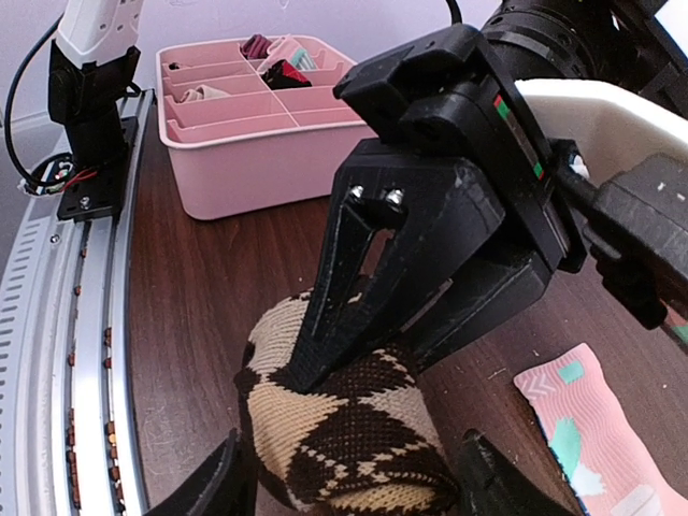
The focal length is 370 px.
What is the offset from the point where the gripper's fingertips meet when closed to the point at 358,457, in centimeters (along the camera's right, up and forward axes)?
(0.0, 1.0, -2.0)

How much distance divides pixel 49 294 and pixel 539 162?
1.064ft

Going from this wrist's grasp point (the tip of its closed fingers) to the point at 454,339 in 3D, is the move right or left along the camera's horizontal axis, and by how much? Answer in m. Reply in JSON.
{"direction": "right", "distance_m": 0.029}

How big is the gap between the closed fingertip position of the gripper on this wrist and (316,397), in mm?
20

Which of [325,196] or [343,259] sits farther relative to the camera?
[325,196]

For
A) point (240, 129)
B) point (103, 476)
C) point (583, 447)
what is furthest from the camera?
point (240, 129)

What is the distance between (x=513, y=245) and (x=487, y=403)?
0.164 m

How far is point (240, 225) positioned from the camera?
1.006 feet

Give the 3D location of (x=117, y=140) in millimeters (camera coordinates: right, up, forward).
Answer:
(-246, 122, 320)

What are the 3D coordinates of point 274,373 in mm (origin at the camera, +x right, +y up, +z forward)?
(-23, -36, 107)

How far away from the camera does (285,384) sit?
10.1 centimetres

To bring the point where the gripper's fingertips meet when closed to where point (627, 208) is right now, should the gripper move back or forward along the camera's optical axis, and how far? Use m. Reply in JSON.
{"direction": "back", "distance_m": 0.038}

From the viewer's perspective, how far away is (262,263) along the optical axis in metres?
0.281

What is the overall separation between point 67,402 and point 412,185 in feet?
0.797

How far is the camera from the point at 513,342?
260mm

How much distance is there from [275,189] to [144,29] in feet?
1.276

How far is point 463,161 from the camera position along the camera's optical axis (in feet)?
0.275

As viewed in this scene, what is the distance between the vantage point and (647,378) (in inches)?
9.64

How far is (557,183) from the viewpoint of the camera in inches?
3.70

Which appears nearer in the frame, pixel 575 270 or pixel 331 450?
pixel 331 450

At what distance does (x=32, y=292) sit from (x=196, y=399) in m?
0.174

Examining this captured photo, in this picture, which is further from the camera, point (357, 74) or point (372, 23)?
point (372, 23)

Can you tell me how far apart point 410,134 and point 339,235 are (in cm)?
4.1

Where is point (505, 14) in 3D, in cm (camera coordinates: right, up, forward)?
(6.3, 9.8, 11.6)

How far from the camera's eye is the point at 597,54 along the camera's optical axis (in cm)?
11.1

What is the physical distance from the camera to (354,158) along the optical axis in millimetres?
126

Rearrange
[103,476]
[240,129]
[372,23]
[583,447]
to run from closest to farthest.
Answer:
[103,476] → [583,447] → [240,129] → [372,23]
